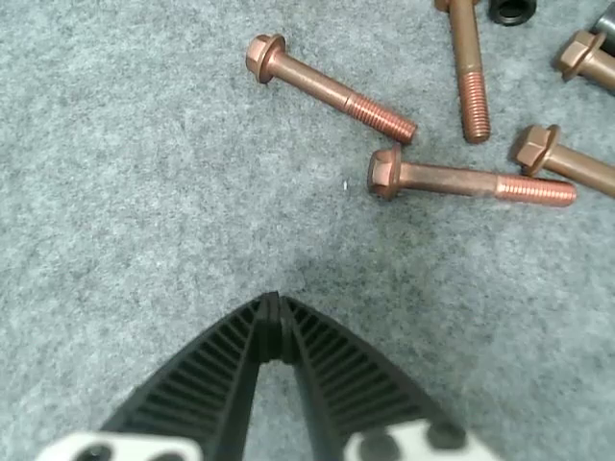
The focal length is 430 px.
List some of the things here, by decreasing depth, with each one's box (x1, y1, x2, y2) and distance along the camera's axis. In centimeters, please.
1. copper flange bolt: [246, 35, 416, 144]; 17.4 cm
2. copper flange bolt: [434, 0, 491, 144]; 17.2 cm
3. copper flange bolt: [557, 31, 615, 90]; 16.7 cm
4. copper flange bolt: [512, 125, 615, 197]; 15.6 cm
5. copper flange bolt: [368, 145, 577, 206]; 15.5 cm

